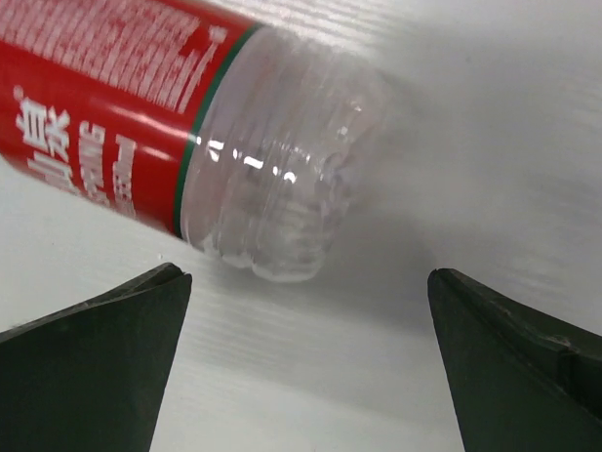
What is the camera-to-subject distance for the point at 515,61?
0.133 meters

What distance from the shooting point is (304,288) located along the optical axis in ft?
0.570

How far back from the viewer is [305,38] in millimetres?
142

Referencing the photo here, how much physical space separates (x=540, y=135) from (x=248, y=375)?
154 millimetres

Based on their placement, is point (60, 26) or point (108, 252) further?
point (108, 252)

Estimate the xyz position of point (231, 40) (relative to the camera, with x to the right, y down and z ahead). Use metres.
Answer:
(-0.016, -0.043, 0.096)

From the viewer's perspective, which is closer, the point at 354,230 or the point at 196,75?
the point at 196,75

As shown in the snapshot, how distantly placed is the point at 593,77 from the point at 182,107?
128 millimetres

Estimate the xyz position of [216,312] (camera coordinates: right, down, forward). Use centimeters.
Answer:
(-3.7, 3.8, 18.5)

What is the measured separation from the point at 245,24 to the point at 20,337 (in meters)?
0.083

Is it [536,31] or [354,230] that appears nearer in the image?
[536,31]

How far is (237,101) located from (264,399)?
14.9cm

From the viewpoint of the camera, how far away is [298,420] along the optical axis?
19.7 cm

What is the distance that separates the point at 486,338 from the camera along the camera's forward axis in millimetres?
100

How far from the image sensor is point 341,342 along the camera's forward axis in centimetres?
17.9

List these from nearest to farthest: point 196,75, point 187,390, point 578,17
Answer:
point 196,75
point 578,17
point 187,390

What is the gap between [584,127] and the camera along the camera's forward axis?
136 mm

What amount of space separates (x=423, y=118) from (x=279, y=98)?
68 mm

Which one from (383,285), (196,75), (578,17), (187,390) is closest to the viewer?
(196,75)

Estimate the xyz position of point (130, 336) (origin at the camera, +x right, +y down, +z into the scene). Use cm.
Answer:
(-4.2, 2.7, 10.6)

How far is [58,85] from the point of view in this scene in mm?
100

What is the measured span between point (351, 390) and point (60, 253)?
0.143 metres

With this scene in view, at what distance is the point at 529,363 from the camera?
0.080 metres
